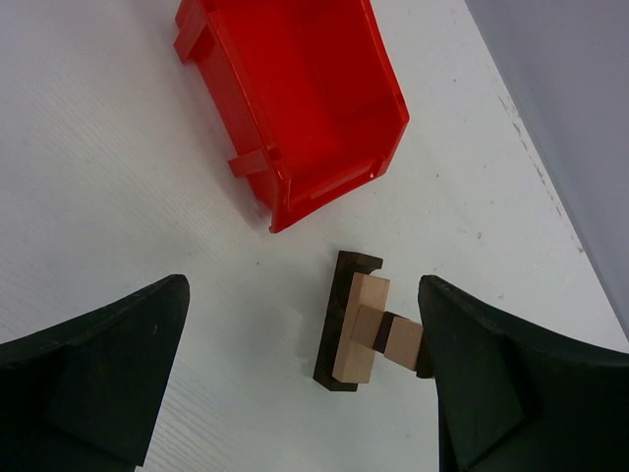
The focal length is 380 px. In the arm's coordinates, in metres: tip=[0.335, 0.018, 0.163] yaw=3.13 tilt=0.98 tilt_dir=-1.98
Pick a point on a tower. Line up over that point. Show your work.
Tower: at (356, 329)
Spot straight below the gripper: (198, 277)
Offset right in the image ~ 0.120 m
Offset up in the image ~ -0.046 m
Image right, in the arm's axes = (cos(yaw), sin(yaw)) = (cos(3.13), sin(3.13)) = (-1.000, 0.012)
Image up, in the arm's axes = (-sin(yaw), cos(yaw)) = (-0.012, -1.000)
Move = offset right * image right + offset up * image up = 0.120 * (-1.000, 0.012) + (-0.046) * (-0.012, -1.000) = (-0.119, 0.047) m
Goal = tip + move = (0.335, 0.018) + (-0.119, 0.047) = (0.216, 0.065) m
Distance to move = sqrt((-0.119)**2 + 0.047**2) = 0.128 m
Lined up to begin with (within 0.02 m)? 0.128 >= 0.02, so no
